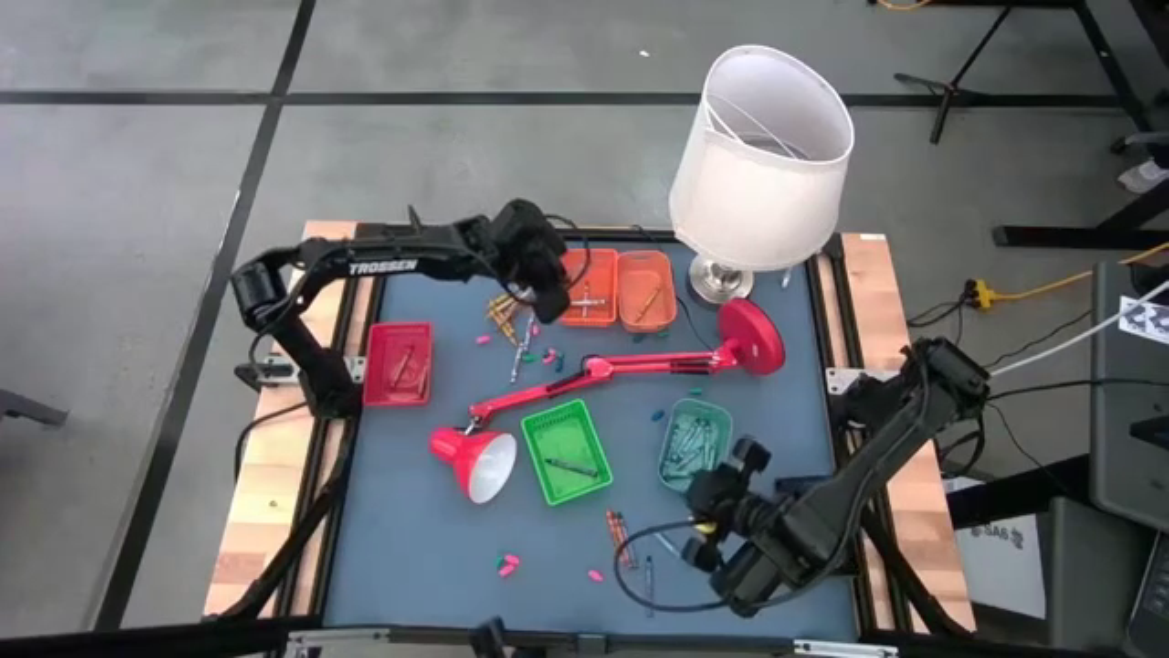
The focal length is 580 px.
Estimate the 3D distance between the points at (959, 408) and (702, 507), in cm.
30.1
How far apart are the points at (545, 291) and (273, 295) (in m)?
0.38
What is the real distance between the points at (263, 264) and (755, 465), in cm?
67.7
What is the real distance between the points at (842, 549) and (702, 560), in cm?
19.5
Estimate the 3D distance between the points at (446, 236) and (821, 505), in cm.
57.2
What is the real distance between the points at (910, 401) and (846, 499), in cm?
12.6
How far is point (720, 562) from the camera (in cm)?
75.5
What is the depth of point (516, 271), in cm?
89.5
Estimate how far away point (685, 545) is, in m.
0.75
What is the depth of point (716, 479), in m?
0.72
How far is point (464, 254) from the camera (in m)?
0.80
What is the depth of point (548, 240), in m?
0.90
